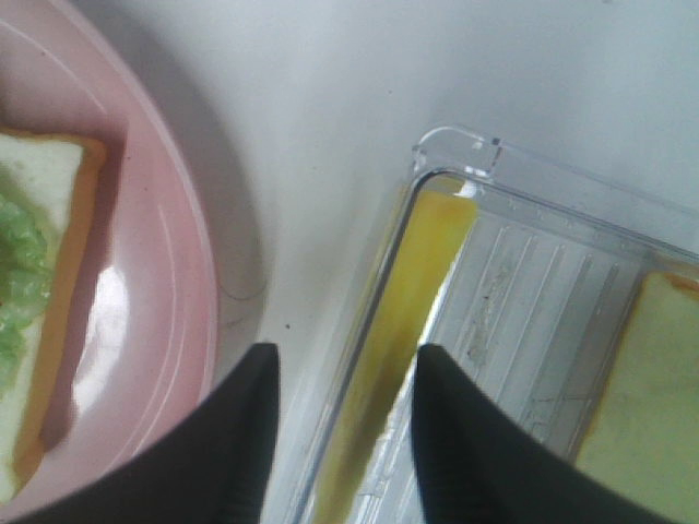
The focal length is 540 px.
**I need the depth offset of the point at column 462, row 47 relative to the point at column 63, row 214, please. Measure in cm. Answer in JSON.**
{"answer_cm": 3.1}

**how far is it the point at column 63, row 214 to the point at column 255, row 462
Measure in cm. Answer in JSON.**
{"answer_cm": 9.5}

**Does the gap between the lens and the point at column 255, row 462 exceed 4 centimeters? Answer in JSON.**
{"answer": true}

